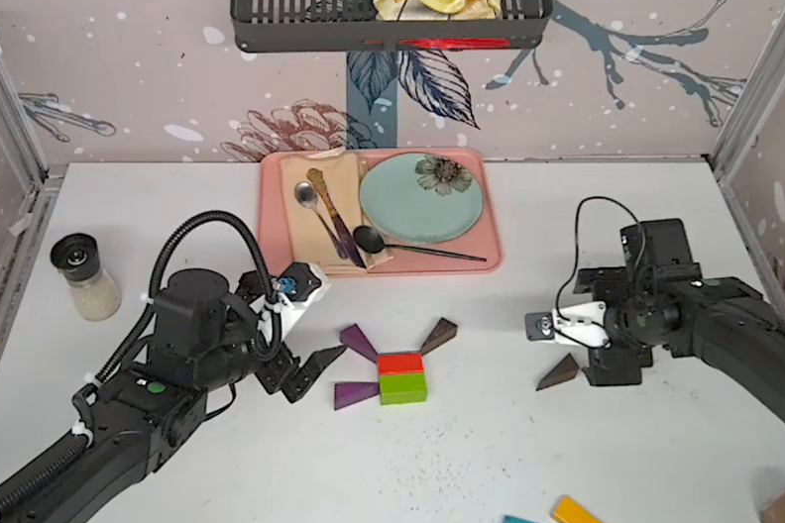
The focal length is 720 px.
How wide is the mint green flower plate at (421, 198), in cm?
20.3
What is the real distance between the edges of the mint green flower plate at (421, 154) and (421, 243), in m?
0.18
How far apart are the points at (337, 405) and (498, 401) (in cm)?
21.1
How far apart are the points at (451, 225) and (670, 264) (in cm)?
42.8
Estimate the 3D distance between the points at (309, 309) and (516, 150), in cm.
66.4
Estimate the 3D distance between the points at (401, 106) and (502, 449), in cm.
56.4
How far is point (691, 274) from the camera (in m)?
0.72
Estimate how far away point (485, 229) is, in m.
1.13
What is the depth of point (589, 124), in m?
1.22
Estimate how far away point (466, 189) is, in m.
1.18
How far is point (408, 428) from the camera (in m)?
0.93
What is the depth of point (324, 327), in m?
1.01
